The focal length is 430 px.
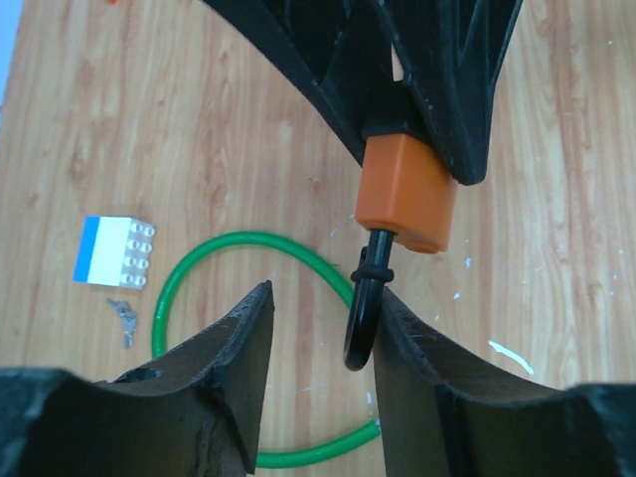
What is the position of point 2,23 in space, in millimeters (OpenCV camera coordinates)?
(-423, -288, 582)

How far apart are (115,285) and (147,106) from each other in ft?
0.655

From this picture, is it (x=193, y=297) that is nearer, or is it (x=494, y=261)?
(x=494, y=261)

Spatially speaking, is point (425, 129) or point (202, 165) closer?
point (425, 129)

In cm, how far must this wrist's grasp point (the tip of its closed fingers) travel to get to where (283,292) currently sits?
21.9

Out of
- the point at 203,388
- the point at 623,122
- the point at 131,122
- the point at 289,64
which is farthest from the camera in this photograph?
the point at 131,122

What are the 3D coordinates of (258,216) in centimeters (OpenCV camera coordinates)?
(-5.3, -2.0, 38.8)

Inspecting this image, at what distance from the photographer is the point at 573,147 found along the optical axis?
30.5 cm

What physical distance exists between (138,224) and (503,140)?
328 millimetres

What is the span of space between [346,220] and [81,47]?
0.416 m

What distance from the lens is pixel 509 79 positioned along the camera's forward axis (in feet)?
1.088

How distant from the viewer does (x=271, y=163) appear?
395mm

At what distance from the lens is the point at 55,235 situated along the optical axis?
478 millimetres

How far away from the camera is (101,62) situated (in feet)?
1.668

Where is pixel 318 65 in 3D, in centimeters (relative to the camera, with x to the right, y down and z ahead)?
(0.0, -4.8, 11.9)

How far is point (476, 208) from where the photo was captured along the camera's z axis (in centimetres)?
32.1

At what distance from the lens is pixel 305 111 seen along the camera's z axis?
0.393 m

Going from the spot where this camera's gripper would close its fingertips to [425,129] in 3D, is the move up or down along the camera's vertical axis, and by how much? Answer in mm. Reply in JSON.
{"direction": "up", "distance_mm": 49}

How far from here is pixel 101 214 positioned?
458mm

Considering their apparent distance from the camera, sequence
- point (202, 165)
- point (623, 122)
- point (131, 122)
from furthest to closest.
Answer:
point (131, 122), point (202, 165), point (623, 122)

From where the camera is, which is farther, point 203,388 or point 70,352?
point 70,352

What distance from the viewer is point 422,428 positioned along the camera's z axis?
7.0 centimetres

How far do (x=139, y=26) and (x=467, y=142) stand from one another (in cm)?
50.3

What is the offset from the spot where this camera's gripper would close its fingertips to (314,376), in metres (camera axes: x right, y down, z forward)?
(-0.004, 0.090, 0.190)

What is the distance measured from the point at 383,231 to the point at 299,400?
0.258 m

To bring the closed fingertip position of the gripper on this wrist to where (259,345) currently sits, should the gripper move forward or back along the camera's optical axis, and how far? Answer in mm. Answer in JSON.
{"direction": "back", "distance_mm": 41}

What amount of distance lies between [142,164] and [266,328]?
38.2 cm
